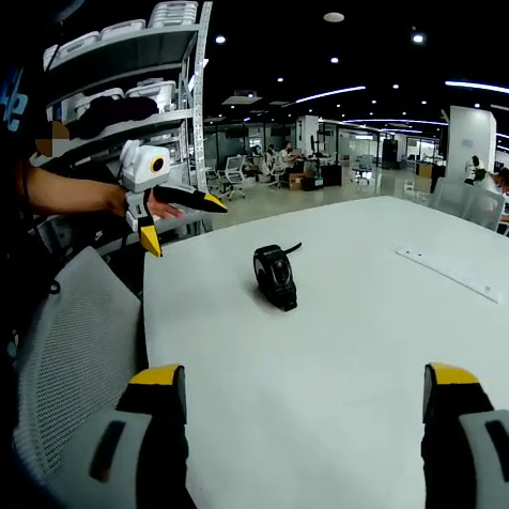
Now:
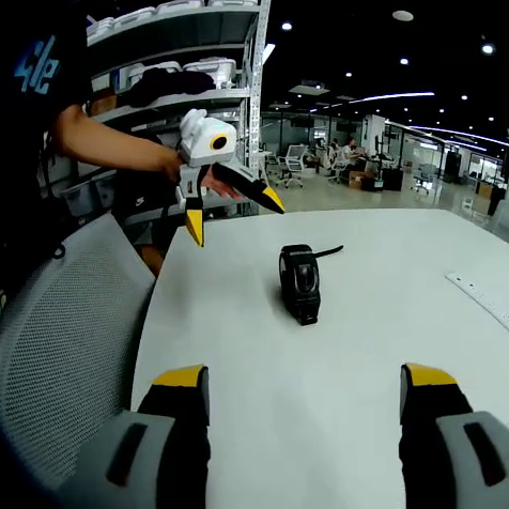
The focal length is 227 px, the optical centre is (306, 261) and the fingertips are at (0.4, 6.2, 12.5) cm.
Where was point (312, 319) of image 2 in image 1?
[293, 304]
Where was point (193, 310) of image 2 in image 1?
[186, 319]
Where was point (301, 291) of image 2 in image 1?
[279, 283]
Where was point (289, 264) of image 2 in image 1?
[265, 263]
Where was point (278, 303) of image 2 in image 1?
[259, 298]
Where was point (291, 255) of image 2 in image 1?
[265, 254]
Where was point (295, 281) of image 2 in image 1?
[273, 275]
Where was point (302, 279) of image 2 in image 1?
[278, 272]
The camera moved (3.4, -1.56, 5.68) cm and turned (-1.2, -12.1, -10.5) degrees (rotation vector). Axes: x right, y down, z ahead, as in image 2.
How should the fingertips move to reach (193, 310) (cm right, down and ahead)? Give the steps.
In image 1: (186, 319)
Lens distortion: too large to triangulate
Estimated depth ≈ 30.6 cm
Right of the camera ≈ -17.1 cm
Down from the camera ≈ 7.4 cm
Offset = (right, down, depth) - fingertips = (-17.1, 7.4, 30.6) - (0.4, 6.2, 12.5) = (-17.5, 1.2, 18.1) cm
Is that point where the fingertips would close? no
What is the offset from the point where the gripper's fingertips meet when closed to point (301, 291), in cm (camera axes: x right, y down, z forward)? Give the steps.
In image 1: (279, 283)
Lens distortion: small
Without the rotation = (279, 283) rotated by (1.2, 12.1, 10.5) degrees = (324, 277)
Disparity in x = 324 - 301 = 23 px
Pixels from centre = 324 - 306 = 18 px
Depth = (focal length * move right - pixels from centre * move ahead) / disparity = (227 * 3.4 - 18 * 5.68) / 23 = (771.8 - 102.24) / 23 = 669.56 / 23 = 29.1 cm
Right of the camera = (x - centre x) * depth / focal length = (301 - 306) * 29.1 / 227 = -0.6 cm
Down from the camera = (y - centre y) * depth / focal length = (291 - 261) * 29.1 / 227 = 3.8 cm
Offset = (right, down, depth) - fingertips = (-0.6, 3.8, 29.1) - (0.4, 6.2, 12.5) = (-1.0, -2.4, 16.6) cm
Is that point where the fingertips would close? no
